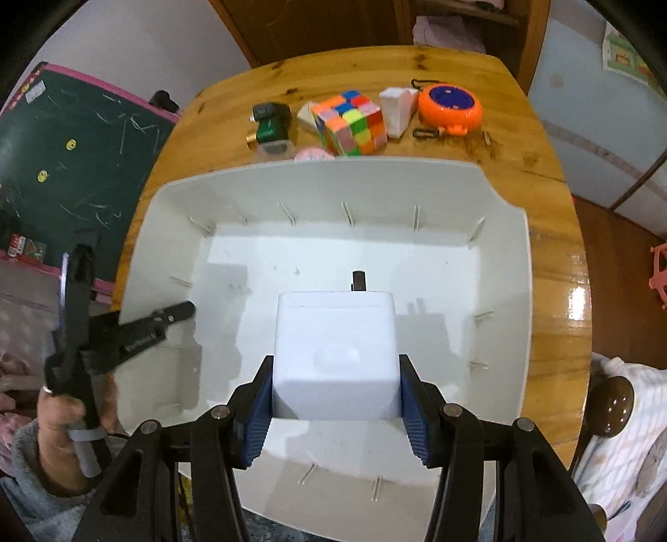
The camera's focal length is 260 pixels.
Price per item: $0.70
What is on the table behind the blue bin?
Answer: The bin is white; small items including a puzzle cube are behind it.
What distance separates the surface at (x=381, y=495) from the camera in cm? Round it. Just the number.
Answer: 16
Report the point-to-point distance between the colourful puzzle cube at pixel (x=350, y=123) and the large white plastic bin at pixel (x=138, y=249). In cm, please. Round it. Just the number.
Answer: 24
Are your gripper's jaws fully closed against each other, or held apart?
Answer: Held apart, around a white block
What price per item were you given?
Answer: $0.70
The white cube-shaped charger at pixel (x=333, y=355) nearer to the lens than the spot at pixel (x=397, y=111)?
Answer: Yes
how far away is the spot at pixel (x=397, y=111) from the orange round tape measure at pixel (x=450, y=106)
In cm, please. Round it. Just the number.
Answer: 6
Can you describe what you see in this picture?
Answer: A black gripper holds a white block over an empty white bin on a wooden table, with a puzzle cube and other small items behind the bin and a hand holding another black device on the left.
